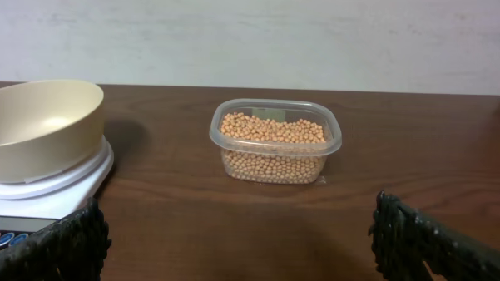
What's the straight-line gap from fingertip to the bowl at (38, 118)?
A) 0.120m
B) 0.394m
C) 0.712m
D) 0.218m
B
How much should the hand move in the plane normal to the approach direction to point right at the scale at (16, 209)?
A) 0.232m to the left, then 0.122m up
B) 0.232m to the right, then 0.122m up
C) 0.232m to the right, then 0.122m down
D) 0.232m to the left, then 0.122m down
D
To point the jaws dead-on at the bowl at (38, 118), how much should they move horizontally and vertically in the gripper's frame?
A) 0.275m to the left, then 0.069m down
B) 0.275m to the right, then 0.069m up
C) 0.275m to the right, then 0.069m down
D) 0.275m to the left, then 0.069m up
A
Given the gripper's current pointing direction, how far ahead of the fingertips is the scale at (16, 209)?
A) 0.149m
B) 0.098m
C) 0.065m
A
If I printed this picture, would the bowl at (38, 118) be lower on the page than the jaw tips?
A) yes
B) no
B
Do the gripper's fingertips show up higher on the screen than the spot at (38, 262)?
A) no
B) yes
B
